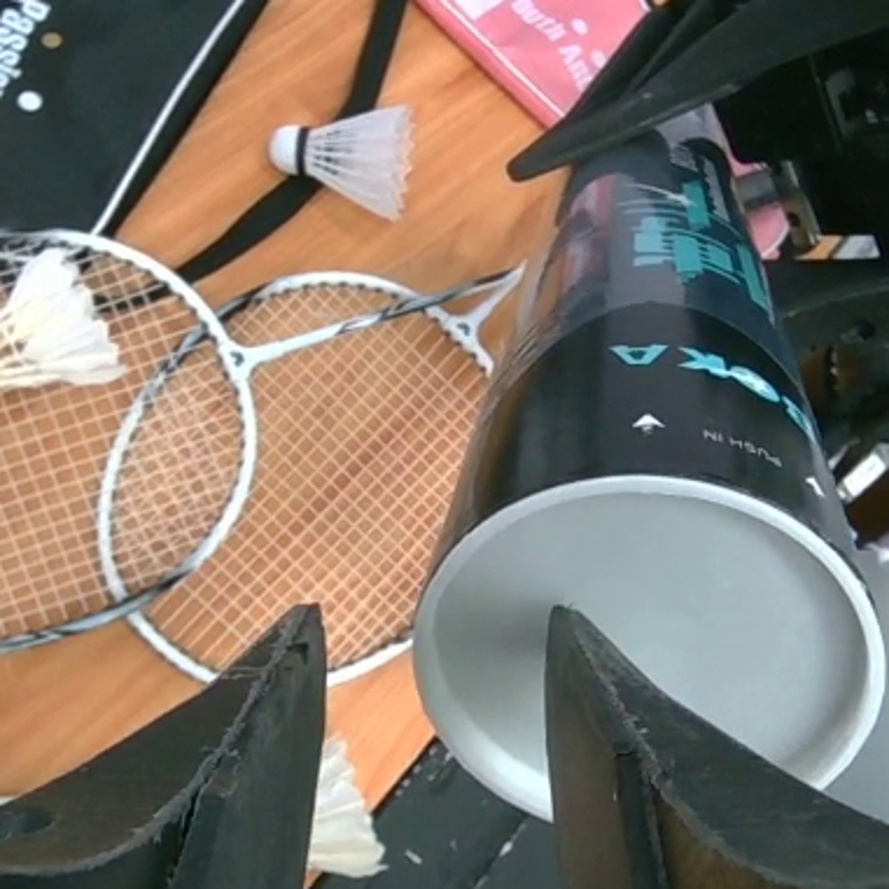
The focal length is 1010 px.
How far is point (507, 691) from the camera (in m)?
0.154
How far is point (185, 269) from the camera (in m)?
0.537
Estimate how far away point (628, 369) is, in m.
0.156
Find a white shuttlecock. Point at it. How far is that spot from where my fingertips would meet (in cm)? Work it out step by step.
Where the fingertips would meet: pixel (433, 623), depth ≈ 14.9 cm
White shuttlecock: pixel (353, 155), depth ≈ 55.3 cm
Forward = object depth − fingertip depth = 55.3 − 14.9 = 40.4 cm
Right of the fingertips ≈ -4.8 cm
Down from the fingertips ≈ -20.9 cm
Straight-line distance = √(forward² + right² + down²) = √(40.4² + (-4.8)² + (-20.9)²) = 45.7 cm
